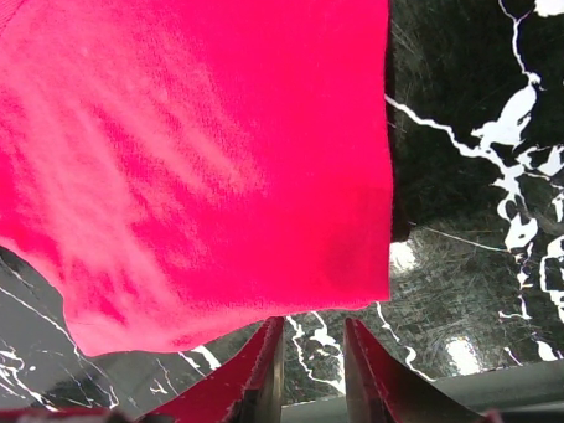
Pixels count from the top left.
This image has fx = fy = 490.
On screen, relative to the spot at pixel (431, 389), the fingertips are higher.
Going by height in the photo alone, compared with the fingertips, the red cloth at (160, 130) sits higher.
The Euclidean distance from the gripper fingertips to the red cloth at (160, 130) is 86 mm.
